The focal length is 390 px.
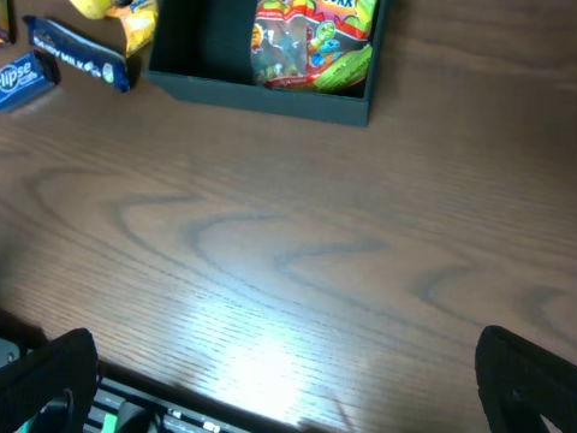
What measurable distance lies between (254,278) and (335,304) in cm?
8.6

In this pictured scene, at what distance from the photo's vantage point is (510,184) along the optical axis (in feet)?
1.191

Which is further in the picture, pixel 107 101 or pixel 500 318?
pixel 107 101

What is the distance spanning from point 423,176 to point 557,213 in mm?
121

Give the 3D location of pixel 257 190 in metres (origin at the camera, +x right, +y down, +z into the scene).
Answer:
(-0.032, -0.027, 0.401)

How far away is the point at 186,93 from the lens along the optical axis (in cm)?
37.9

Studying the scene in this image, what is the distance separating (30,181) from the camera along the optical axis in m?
0.445

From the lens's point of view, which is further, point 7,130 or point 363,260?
point 7,130

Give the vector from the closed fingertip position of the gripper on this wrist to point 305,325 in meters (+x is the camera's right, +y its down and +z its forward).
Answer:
(0.019, 0.074, 0.294)

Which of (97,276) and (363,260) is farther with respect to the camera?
(97,276)

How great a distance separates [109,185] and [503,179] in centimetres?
40.3

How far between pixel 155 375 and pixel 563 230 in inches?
16.70

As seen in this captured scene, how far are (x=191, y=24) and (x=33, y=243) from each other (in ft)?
1.001

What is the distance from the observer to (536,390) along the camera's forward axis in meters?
0.074

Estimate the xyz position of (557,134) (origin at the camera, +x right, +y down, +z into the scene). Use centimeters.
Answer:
(24.5, -7.5, 35.8)

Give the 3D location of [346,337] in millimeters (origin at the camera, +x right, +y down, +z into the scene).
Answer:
(57, 118, 382)

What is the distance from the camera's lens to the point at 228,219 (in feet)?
1.329

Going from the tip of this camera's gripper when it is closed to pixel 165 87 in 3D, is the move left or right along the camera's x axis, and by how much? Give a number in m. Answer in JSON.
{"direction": "left", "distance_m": 0.117}

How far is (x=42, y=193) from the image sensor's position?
17.39 inches

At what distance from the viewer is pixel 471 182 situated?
14.51 inches

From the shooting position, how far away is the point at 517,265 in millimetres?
359

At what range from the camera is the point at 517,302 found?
35.8 cm

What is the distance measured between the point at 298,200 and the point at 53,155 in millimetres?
290

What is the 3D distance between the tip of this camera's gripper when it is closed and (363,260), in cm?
29.7

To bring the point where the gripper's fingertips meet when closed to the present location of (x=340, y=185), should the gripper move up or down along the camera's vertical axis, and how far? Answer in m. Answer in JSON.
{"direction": "up", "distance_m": 0.065}

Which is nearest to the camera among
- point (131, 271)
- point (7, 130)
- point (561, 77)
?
point (561, 77)

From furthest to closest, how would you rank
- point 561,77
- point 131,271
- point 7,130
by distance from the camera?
point 7,130 → point 131,271 → point 561,77
